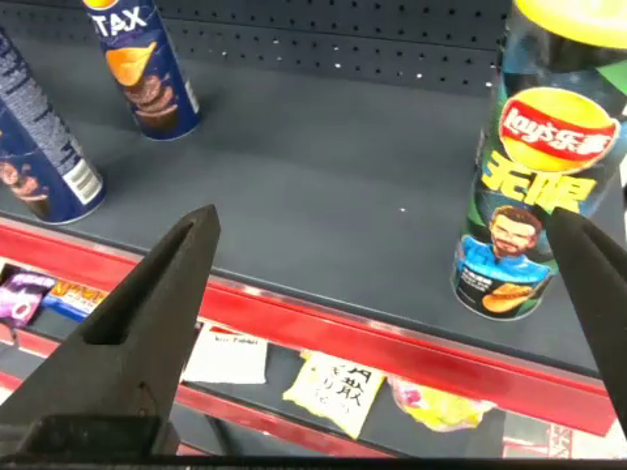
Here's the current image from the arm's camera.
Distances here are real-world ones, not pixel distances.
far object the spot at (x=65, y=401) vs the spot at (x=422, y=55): the spot at (x=422, y=55)
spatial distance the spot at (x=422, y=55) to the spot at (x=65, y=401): 47.7 centimetres
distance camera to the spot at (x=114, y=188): 43.7 centimetres
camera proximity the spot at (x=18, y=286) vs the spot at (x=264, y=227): the spot at (x=264, y=227)
